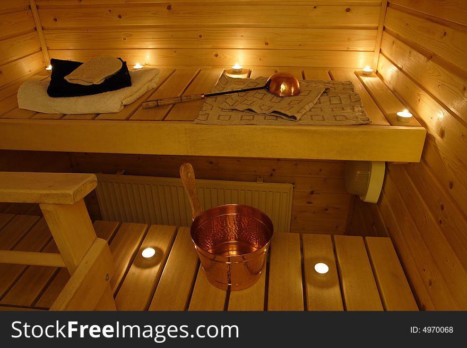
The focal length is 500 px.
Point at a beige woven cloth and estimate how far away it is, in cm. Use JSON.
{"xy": [284, 109], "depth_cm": 130.7}
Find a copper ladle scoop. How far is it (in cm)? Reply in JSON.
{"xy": [271, 85], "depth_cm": 142.5}
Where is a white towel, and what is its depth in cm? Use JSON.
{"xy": [86, 102], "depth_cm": 135.3}
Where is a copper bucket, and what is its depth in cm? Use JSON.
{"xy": [227, 239], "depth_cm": 141.7}
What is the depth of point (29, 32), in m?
1.71
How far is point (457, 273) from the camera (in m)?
1.07
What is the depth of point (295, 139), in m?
1.26
